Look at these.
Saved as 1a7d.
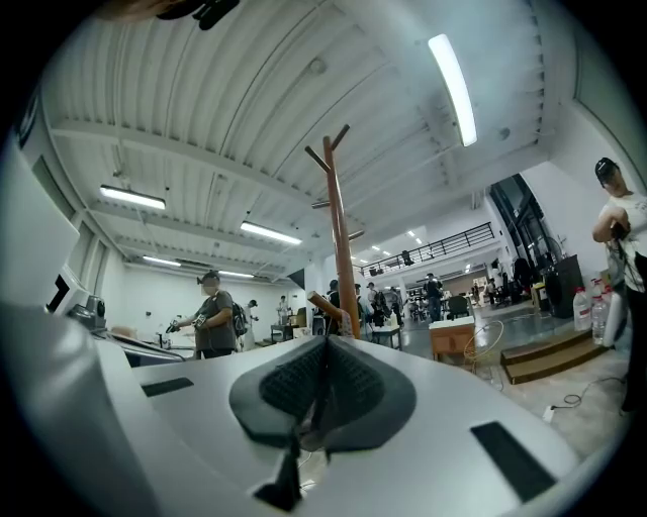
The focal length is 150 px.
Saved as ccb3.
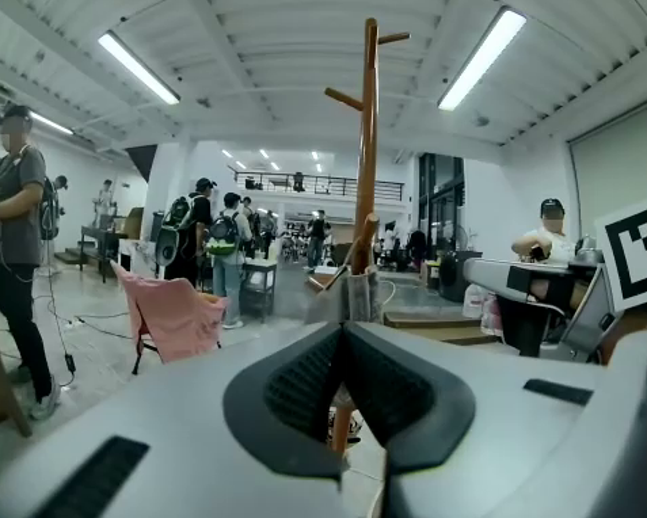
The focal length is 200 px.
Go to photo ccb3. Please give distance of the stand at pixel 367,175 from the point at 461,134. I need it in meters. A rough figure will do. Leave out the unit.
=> 3.7
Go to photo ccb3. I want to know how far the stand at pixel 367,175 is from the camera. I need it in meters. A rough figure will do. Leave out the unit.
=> 0.3
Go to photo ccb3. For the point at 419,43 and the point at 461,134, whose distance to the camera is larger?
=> point at 461,134
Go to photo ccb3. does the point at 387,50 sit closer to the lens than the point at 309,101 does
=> Yes
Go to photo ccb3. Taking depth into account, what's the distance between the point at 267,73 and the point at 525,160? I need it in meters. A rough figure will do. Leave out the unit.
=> 4.1
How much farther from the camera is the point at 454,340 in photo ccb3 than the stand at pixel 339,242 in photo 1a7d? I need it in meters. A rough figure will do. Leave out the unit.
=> 2.1
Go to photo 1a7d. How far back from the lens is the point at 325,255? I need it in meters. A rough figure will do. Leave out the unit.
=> 4.5
